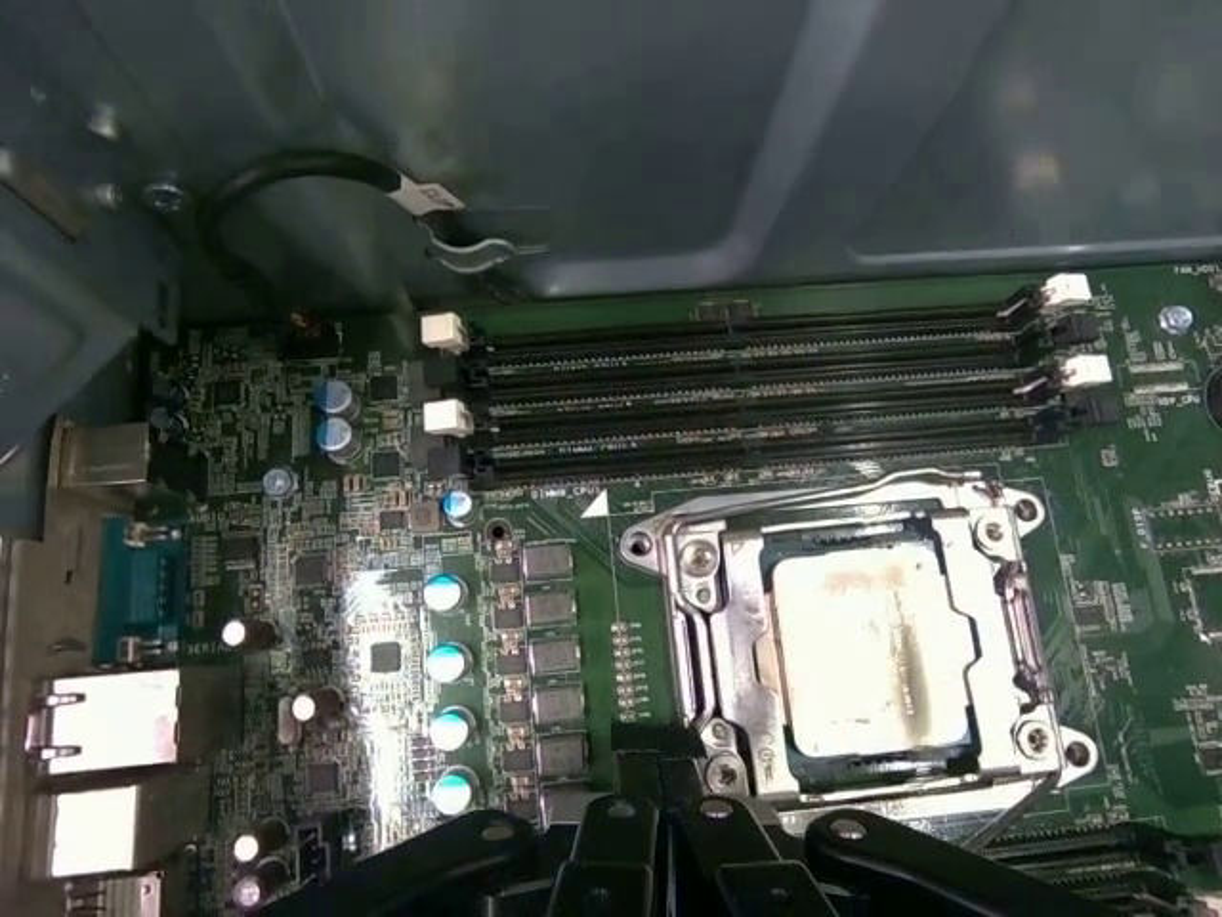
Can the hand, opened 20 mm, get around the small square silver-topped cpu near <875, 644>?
No

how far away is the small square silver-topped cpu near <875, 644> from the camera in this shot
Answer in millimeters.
Around 168 mm

